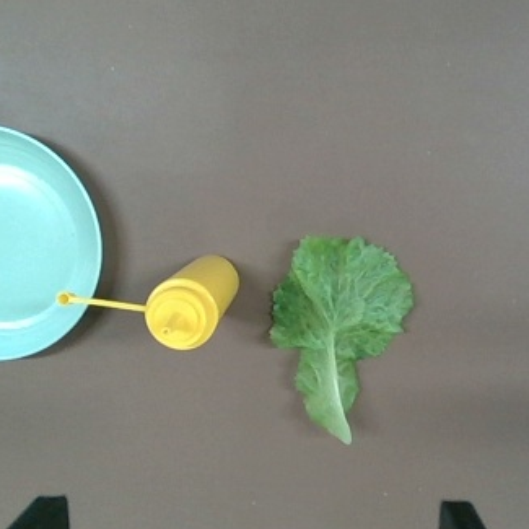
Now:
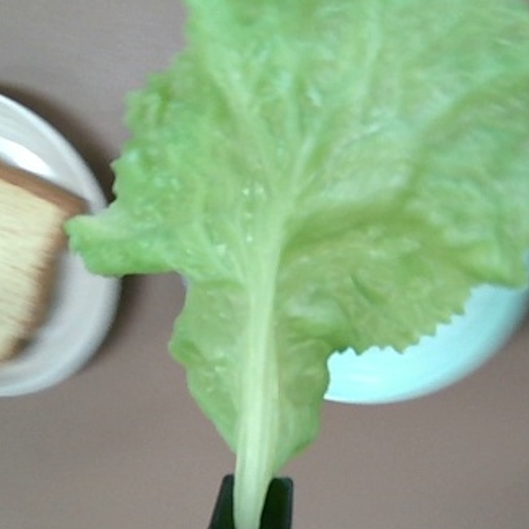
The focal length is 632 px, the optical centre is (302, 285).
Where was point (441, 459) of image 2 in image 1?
[32, 420]
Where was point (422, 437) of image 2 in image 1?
[21, 399]
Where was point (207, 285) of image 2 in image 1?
moved
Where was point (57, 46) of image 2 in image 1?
out of view
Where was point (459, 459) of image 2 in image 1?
[44, 422]
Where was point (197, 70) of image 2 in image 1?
moved
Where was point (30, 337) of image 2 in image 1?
out of view
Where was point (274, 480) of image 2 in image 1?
on the gripper
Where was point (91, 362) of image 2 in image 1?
out of view
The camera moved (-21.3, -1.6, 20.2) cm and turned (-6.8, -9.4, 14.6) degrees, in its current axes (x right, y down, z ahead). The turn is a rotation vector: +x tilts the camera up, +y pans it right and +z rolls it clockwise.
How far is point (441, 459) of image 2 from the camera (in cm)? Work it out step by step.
Match in image 1: (32, 420)
Lens distortion: small
With the camera's turn undone = (32, 420) rotated by (6.8, 9.4, -14.6) degrees = (181, 385)
Parallax in x = 181 - 441 = -260 px
Pixels from centre = 181 - 302 = -121 px
Depth = (focal length × move right - pixels from centre × move ahead) / parallax = (632 × (-21.3) - (-121) × 20.2) / (-260) = (-13461.6 - (-2444.2)) / (-260) = -11017.4 / (-260) = 42.4 cm
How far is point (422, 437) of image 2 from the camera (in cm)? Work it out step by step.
Match in image 1: (21, 399)
Lens distortion: small
With the camera's turn undone = (21, 399) rotated by (6.8, 9.4, -14.6) degrees = (166, 369)
Parallax in x = 166 - 422 = -256 px
Pixels from centre = 166 - 302 = -136 px
Depth = (focal length × move right - pixels from centre × move ahead) / parallax = (632 × (-21.3) - (-136) × 20.2) / (-256) = (-13461.6 - (-2747.2)) / (-256) = -10714.4 / (-256) = 41.9 cm
